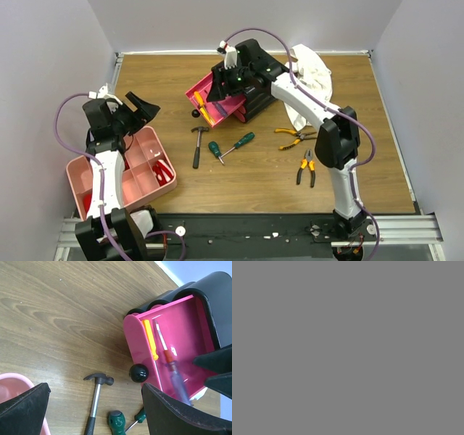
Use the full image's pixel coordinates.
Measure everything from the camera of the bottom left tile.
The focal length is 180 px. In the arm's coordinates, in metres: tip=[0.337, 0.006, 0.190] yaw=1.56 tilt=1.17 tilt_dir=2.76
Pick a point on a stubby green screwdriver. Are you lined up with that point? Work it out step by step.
Stubby green screwdriver: at (116, 423)
Going straight down, the gripper lands at: (24, 389)
Gap right in the picture ≈ 0.173 m
Gap up in the picture ≈ -0.067 m
Picture right, in the arm's axes = (cos(yaw), sin(yaw)) = (cos(1.56), sin(1.56)) = (0.011, 1.000)
Picture up, in the arm's axes = (-sin(yaw), cos(yaw)) = (-1.000, 0.011)
Move = gap right · picture right + gap up · picture up = 0.173 · (0.011, 1.000) + (-0.067) · (-1.000, 0.011) = (0.069, 0.172) m
New position = tip + move = (0.337, 0.006) + (0.069, 0.172) = (0.406, 0.178) m
Distance to move = √(0.069² + 0.172²) = 0.185 m
Lined up (within 0.02 m)? 0.185 ≥ 0.02, so no
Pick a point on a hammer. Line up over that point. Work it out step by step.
Hammer: at (92, 418)
Going straight down, the gripper lands at: (24, 389)
Gap right in the picture ≈ 0.125 m
Gap up in the picture ≈ -0.054 m
Picture right, in the arm's axes = (cos(yaw), sin(yaw)) = (cos(1.56), sin(1.56)) = (0.011, 1.000)
Picture up, in the arm's axes = (-sin(yaw), cos(yaw)) = (-1.000, 0.011)
Move = gap right · picture right + gap up · picture up = 0.125 · (0.011, 1.000) + (-0.054) · (-1.000, 0.011) = (0.055, 0.124) m
New position = tip + move = (0.337, 0.006) + (0.055, 0.124) = (0.392, 0.130) m
Distance to move = √(0.055² + 0.124²) = 0.136 m
Lined up before the move (within 0.02 m)? 0.136 ≥ 0.02, so no
